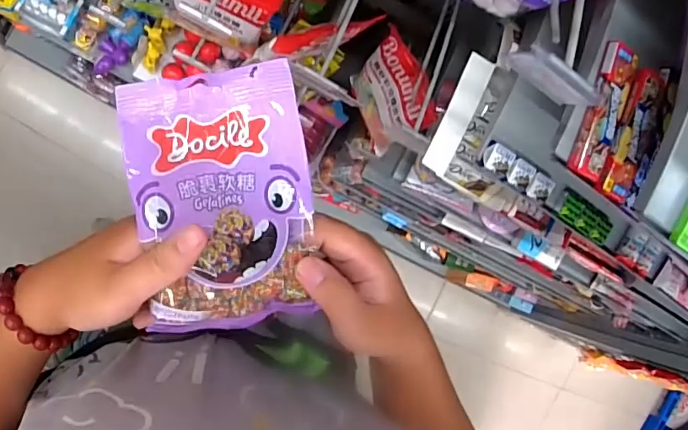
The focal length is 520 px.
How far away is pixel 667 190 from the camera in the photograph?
300mm

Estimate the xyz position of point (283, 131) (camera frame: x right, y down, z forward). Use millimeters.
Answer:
(-37, -51, 315)

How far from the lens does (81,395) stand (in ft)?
0.979

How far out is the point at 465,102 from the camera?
1.841 feet

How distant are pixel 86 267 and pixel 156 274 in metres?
0.048

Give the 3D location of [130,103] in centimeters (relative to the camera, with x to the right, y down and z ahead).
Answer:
(-12.9, -6.6, 28.9)

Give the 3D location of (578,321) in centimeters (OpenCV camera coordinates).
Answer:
(79.1, 37.8, 157.7)

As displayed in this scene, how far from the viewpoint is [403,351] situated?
36.1cm

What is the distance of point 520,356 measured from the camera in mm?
2119

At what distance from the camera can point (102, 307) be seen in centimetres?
27.6

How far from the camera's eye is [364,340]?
33.7cm

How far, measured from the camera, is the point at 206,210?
295mm

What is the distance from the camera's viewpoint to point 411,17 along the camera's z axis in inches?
34.23
